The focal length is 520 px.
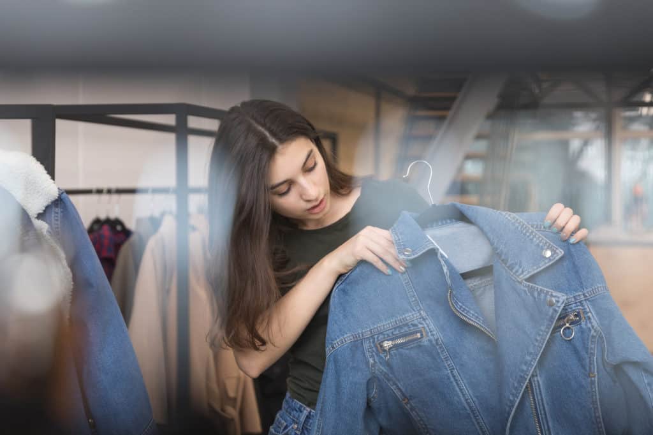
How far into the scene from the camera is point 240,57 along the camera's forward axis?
0.55 metres

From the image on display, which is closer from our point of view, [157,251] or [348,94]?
[157,251]

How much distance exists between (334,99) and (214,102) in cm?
81

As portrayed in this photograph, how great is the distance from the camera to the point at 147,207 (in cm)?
250

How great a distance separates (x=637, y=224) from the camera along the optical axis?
252 centimetres

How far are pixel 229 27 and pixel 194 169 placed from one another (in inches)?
82.7

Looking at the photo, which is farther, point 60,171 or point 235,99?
point 60,171

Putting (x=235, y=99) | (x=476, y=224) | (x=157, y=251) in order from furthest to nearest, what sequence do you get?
(x=157, y=251) → (x=235, y=99) → (x=476, y=224)

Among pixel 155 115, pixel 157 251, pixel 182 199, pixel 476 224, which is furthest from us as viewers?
pixel 155 115

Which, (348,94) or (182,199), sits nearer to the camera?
(182,199)

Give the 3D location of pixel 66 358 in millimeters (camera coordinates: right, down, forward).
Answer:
(-435, 236, 868)

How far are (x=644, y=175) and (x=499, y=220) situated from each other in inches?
74.3

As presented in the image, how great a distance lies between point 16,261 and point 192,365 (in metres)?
0.95

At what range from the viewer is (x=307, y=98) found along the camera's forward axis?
77.9 inches

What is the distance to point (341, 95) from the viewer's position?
208 cm

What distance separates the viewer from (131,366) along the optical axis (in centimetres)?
90

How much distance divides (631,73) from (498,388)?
495 mm

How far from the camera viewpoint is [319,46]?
551 millimetres

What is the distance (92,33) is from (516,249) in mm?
665

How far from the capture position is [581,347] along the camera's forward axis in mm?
787

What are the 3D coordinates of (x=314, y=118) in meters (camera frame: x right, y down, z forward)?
(-0.05, -0.44, 2.31)

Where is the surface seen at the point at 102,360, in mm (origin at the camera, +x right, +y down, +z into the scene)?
(-375, 239, 872)

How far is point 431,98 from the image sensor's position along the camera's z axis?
6.71ft
